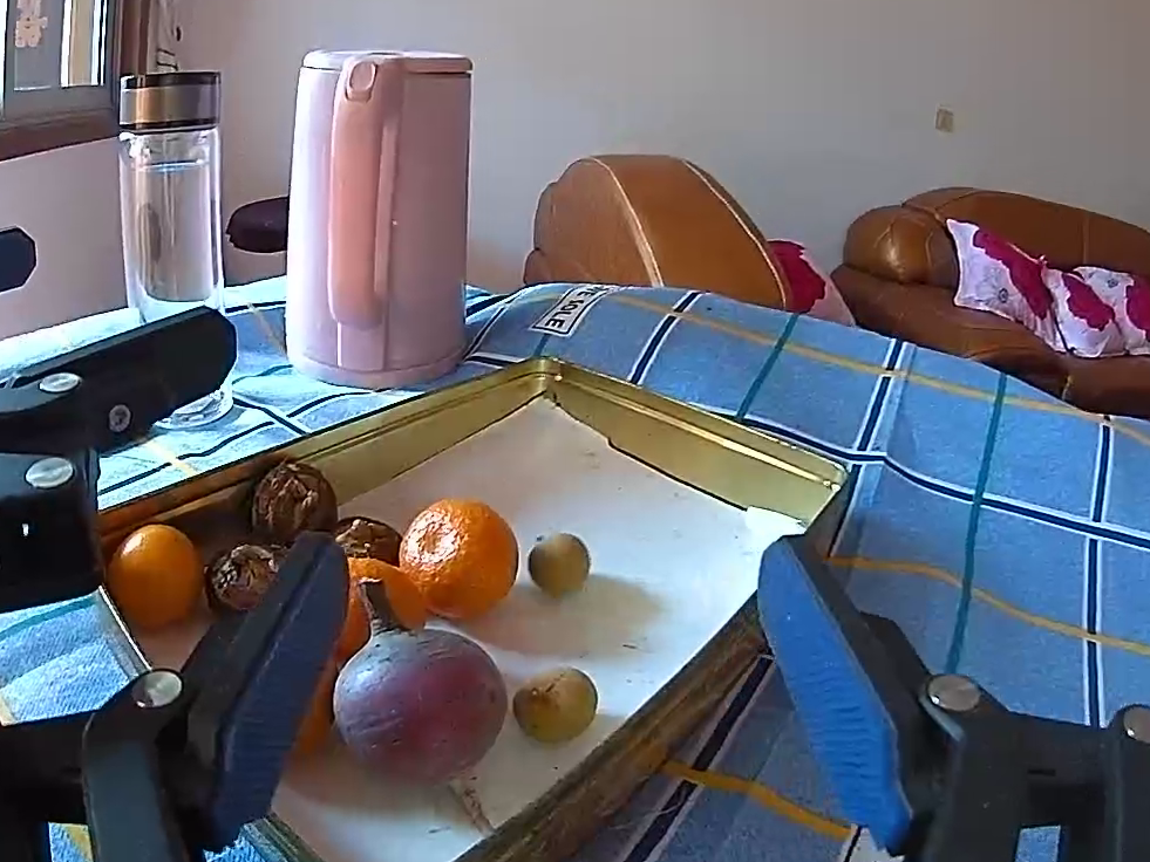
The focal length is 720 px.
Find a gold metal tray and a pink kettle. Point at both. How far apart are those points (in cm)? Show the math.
Gold metal tray: at (637, 399), depth ≈ 39.5 cm
Pink kettle: at (385, 218), depth ≈ 42.4 cm
Gap in the image plane ≈ 18.3 cm
Depth gap = 42.4 - 39.5 = 2.9 cm
Total distance = sqrt(gap in the image plane^2 + depth gap^2) = sqrt(18.3^2 + 2.9^2) = 18.5 cm
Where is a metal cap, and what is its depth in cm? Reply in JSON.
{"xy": [171, 102], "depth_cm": 35.0}
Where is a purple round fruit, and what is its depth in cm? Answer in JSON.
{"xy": [422, 700], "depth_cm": 17.8}
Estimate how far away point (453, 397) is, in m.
0.375
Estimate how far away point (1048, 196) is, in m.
2.630
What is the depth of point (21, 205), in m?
1.290
